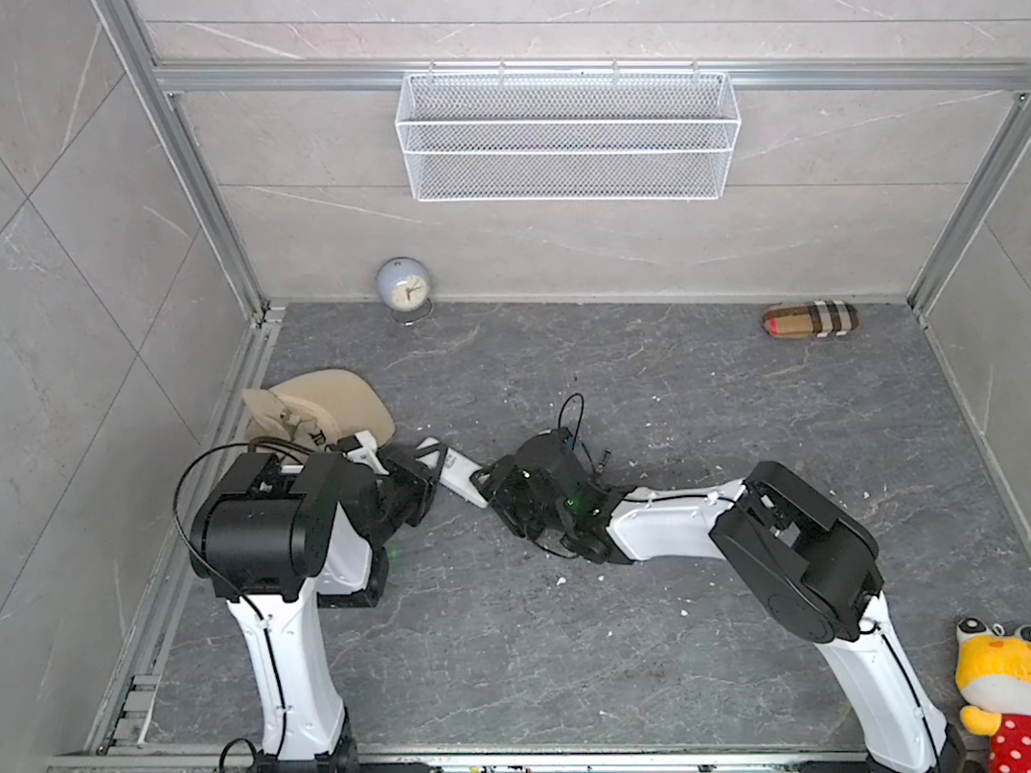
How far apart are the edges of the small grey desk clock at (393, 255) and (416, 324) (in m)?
0.123
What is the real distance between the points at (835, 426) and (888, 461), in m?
0.088
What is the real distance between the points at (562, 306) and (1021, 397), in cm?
71.4
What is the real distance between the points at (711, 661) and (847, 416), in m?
0.454
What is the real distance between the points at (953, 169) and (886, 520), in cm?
54.3
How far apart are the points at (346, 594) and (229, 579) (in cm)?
22.0
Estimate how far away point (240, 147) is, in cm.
102.8
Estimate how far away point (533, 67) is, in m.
0.915
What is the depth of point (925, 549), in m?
0.943
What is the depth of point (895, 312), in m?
1.237
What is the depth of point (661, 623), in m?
0.876
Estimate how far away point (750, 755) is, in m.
0.791
